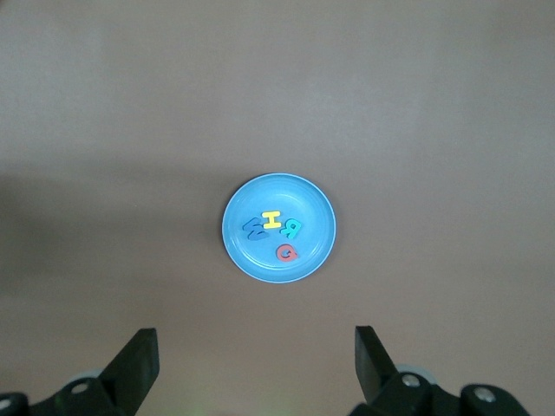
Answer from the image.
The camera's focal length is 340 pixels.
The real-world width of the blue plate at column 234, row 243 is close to 198 millimetres.
